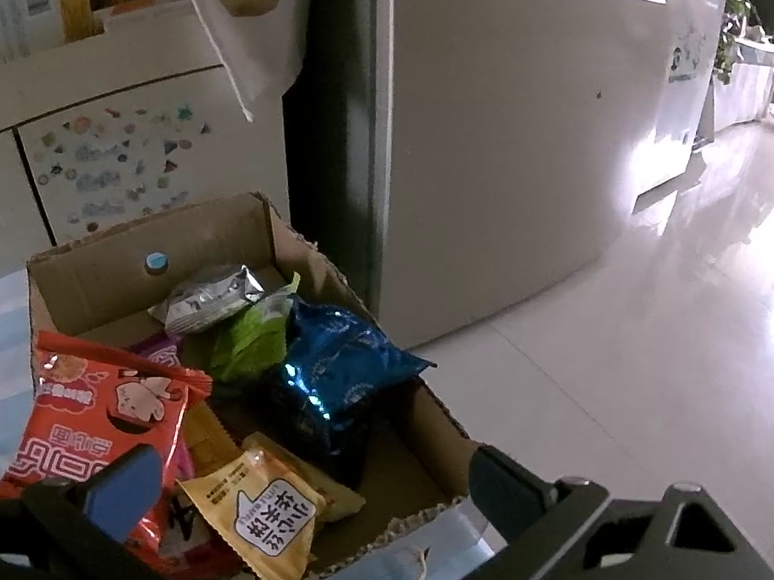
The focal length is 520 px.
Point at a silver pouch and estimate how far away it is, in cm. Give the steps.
Position in the image: (211, 297)
Endpoints: (164, 324), (251, 271)
Apparent size = sqrt((251 - 164)**2 + (324 - 271)**2) = 102 px
Actual size ~ 6.5 cm
Depth = focal length * actual size / apparent size = 520 * 6.5 / 102 = 33.1 cm
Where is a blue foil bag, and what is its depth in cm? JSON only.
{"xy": [336, 370], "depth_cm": 25.1}
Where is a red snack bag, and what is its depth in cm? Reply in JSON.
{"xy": [92, 412], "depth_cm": 21.7}
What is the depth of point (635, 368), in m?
0.71
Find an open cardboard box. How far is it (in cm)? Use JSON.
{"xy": [92, 286], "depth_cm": 35.9}
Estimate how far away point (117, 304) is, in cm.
37.5
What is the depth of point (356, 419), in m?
0.25
